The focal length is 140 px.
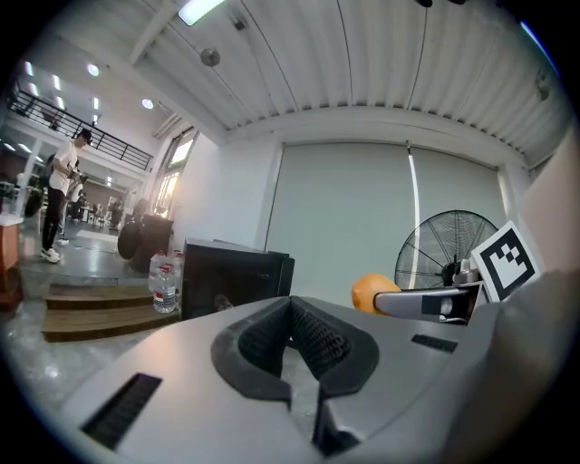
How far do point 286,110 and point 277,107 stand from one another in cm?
15.1

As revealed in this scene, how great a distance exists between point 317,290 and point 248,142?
8.264ft

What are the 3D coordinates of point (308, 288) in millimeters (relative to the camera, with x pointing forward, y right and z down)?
(1591, 213, 718)

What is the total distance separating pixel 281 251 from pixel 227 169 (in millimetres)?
1669

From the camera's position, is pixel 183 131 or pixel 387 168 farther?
pixel 183 131

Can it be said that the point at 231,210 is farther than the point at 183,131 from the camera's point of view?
No

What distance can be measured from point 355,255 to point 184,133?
304.90 inches

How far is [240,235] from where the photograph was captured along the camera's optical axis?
1768 millimetres

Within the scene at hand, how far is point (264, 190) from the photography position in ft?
5.78

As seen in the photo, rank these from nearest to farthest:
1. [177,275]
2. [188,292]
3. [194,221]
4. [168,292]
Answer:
[188,292]
[168,292]
[177,275]
[194,221]

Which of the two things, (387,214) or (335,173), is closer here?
(387,214)

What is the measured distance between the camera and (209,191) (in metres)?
2.19

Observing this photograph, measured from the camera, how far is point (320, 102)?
150.1cm

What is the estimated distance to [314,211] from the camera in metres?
1.73

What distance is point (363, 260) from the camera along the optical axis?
4.707 ft

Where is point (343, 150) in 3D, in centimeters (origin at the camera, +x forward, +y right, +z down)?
(171.7, 74.5, -111.6)

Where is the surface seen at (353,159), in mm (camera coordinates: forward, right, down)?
(1652, 850, -947)

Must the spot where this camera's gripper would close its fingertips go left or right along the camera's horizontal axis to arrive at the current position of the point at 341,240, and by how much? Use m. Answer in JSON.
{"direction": "right", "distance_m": 0.581}

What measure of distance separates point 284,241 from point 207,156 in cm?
249.2

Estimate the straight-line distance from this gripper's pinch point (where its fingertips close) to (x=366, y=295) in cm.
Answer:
11.5

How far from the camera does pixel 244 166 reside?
1988 mm

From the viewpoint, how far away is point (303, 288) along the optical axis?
161.3cm

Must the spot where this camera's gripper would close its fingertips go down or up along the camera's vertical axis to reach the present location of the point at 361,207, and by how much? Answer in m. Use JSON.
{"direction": "up", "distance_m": 0.327}

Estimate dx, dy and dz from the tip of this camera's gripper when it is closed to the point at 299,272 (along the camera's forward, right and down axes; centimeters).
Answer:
(155.2, 9.7, 47.6)

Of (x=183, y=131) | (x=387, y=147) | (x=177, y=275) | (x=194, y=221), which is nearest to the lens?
(x=177, y=275)

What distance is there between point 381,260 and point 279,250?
1241mm

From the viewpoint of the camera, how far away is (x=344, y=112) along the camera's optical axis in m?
1.47
